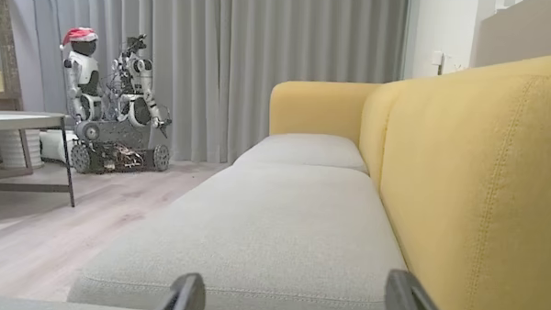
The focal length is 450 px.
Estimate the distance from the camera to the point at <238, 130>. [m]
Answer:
It's 3.95 m away.
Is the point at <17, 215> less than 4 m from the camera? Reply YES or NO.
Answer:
YES
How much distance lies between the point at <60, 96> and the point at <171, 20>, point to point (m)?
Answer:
Somewhere around 1.16 m.
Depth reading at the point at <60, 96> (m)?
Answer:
The camera is 4.06 m from the point at <60, 96>.
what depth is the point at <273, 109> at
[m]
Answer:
3.11 m, roughly.
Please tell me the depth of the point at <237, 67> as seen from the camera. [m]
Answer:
It's 3.90 m away.
